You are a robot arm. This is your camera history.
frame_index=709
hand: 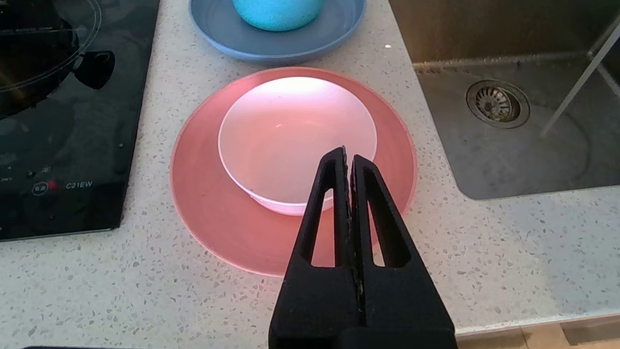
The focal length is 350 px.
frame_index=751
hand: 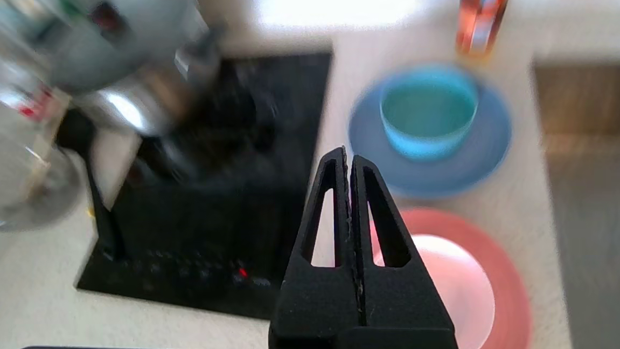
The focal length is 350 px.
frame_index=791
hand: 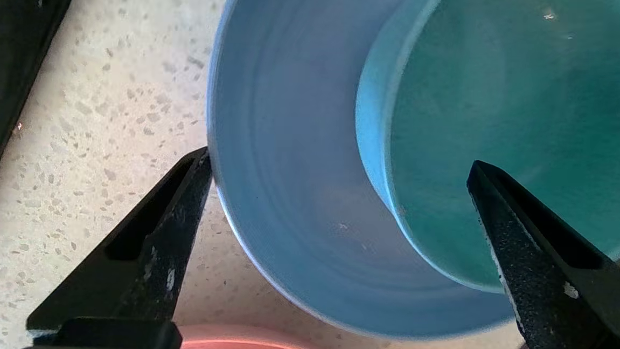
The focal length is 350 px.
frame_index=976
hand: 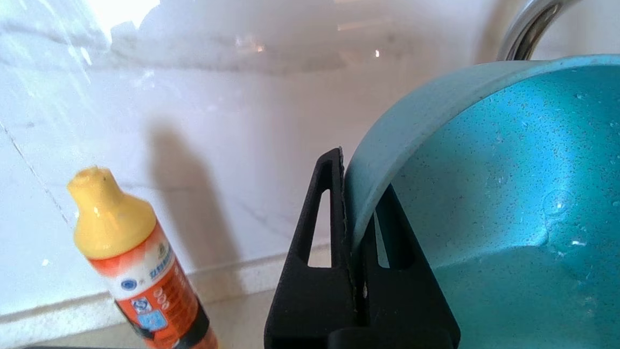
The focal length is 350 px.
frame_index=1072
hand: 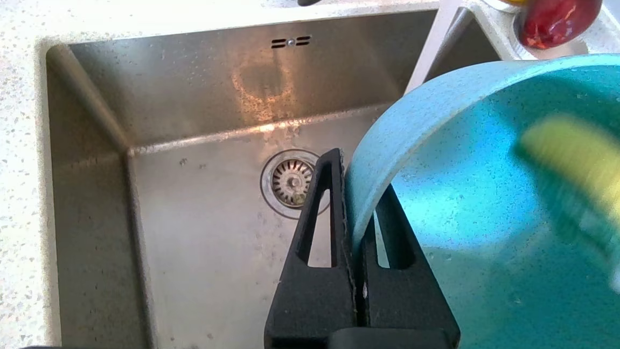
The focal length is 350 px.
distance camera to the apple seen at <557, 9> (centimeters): 35.8
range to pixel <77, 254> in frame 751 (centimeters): 50.3
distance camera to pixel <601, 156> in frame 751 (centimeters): 57.8
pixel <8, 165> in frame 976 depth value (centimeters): 27.3
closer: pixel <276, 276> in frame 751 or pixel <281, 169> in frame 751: pixel <276, 276> in frame 751
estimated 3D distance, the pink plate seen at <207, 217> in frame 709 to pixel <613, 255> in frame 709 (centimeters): 30.6
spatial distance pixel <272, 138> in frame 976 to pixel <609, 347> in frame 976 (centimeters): 24.7
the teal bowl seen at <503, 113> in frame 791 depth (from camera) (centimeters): 15.4
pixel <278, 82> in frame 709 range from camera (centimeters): 26.6
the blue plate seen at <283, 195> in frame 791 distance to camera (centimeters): 14.5
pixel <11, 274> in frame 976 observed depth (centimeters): 31.3
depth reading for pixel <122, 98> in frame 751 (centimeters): 42.3
